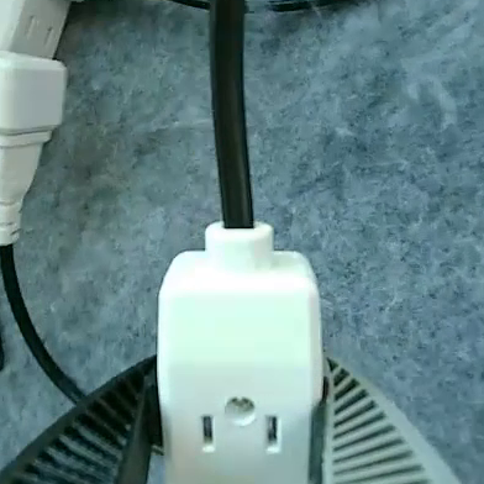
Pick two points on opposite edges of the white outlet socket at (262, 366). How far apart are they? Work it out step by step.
Real size ≈ 3.3 cm
Opposite edges: (157, 366), (322, 366)
Size in pixels = 322 − 157 = 165 px
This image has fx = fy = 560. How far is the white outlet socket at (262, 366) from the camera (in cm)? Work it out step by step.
Distance = focal length × real size ÷ size in pixels = 560 × 3.3 ÷ 165 = 11.2 cm
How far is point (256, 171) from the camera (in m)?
0.18
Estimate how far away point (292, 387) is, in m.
0.11
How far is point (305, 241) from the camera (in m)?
0.17
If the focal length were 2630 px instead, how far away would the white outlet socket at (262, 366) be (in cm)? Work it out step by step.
Distance = focal length × real size ÷ size in pixels = 2630 × 3.3 ÷ 165 = 52.6 cm
